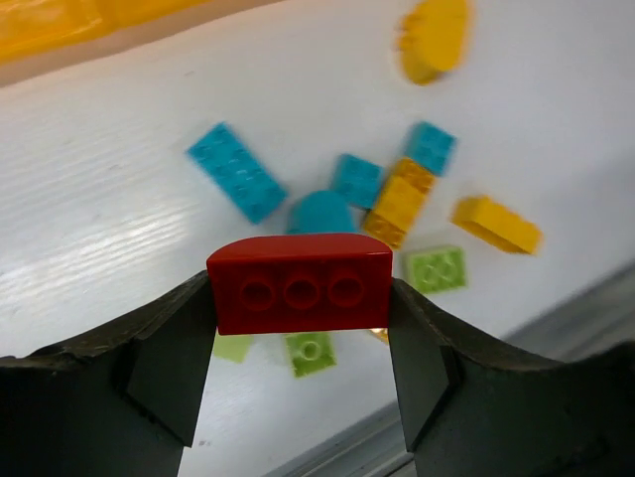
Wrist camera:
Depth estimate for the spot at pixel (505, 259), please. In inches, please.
Its depth is about 13.0 inches.
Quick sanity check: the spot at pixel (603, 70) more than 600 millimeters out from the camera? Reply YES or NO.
NO
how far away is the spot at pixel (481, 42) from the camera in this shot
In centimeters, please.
Its depth is about 31.8 centimeters.
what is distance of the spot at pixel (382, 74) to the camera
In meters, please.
Roughly 0.295 meters from the viewpoint.
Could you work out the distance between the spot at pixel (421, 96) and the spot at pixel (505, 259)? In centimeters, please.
About 15.3 centimeters.
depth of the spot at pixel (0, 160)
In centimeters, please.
I'd say 23.0 centimeters.
